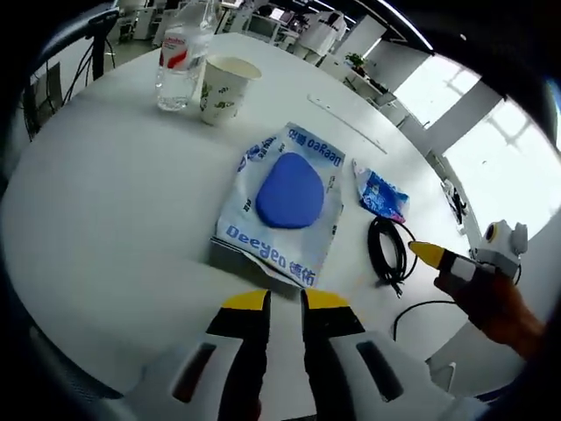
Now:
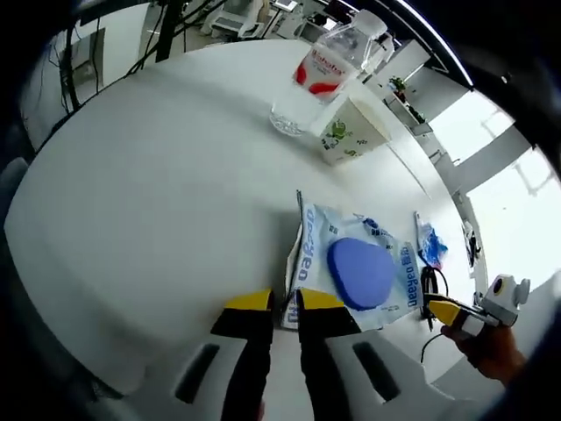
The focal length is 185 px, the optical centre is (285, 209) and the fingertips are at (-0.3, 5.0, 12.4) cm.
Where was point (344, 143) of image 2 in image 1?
[211, 98]
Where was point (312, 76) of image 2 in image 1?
[166, 55]
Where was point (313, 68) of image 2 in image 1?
[166, 49]
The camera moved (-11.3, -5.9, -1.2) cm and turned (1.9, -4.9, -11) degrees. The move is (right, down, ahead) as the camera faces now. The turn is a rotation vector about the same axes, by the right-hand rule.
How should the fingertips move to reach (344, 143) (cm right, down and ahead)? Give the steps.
In image 1: (211, 98)
Lens distortion: too large to triangulate
Depth ≈ 19.6 cm
Right of the camera ≈ 6.8 cm
Down from the camera ≈ -7.6 cm
From the fingertips = (right, down, depth) - fingertips = (6.8, -7.6, 19.6) - (-0.3, 5.0, 12.4) = (7.1, -12.6, 7.2) cm
Between the fingers? no
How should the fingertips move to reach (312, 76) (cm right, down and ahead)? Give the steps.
In image 1: (166, 55)
Lens distortion: too large to triangulate
Depth ≈ 14.4 cm
Right of the camera ≈ 2.6 cm
Down from the camera ≈ -12.8 cm
From the fingertips = (right, down, depth) - fingertips = (2.6, -12.8, 14.4) - (-0.3, 5.0, 12.4) = (2.9, -17.8, 2.0) cm
Between the fingers? no
